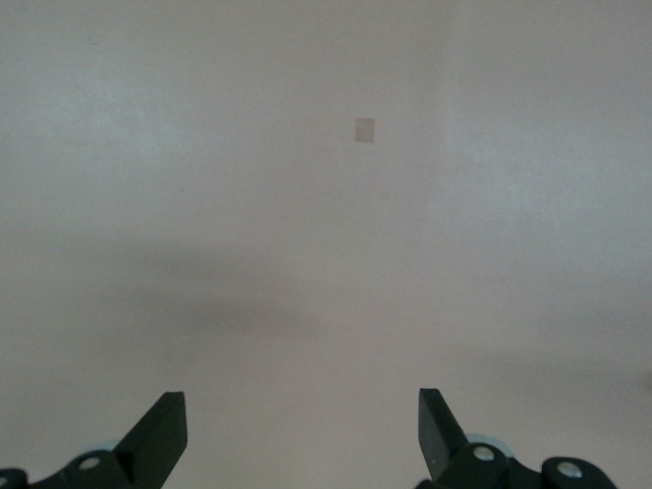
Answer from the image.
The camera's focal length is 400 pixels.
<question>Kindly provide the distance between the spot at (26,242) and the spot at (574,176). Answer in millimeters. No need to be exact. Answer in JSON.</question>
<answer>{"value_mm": 736}</answer>
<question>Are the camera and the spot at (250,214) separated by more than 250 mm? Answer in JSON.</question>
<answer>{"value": true}</answer>
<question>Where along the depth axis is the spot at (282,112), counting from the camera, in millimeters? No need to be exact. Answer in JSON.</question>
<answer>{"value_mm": 506}</answer>
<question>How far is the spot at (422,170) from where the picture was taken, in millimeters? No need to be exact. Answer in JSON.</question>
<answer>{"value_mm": 506}</answer>
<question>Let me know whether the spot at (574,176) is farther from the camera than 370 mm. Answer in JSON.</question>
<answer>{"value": true}</answer>
